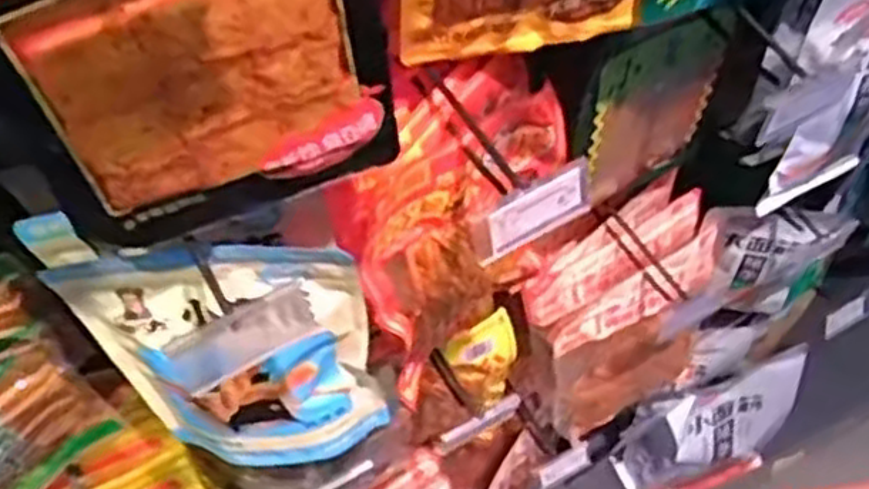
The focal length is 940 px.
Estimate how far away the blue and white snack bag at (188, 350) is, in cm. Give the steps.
Endpoints: (16, 238), (360, 281)
Physical span ≈ 24.4 cm
Span in the image = √((360 - 16)² + (281 - 238)²) = 347 px
Depth = focal length × physical span / span in the image = 940 × 24.4 / 347 = 66.1 cm
